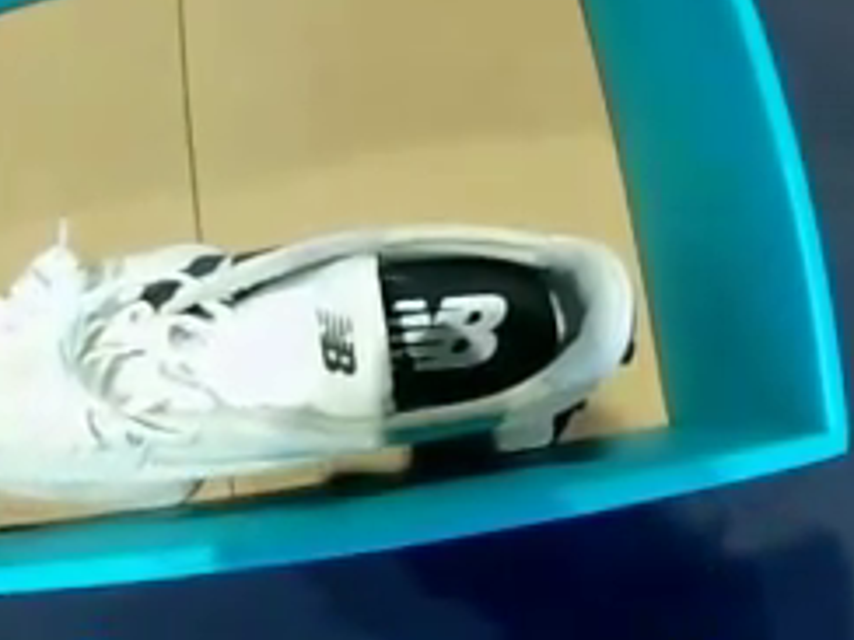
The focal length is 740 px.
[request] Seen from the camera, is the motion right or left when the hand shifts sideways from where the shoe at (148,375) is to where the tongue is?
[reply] right
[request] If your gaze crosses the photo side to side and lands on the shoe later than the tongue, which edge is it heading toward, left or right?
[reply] left
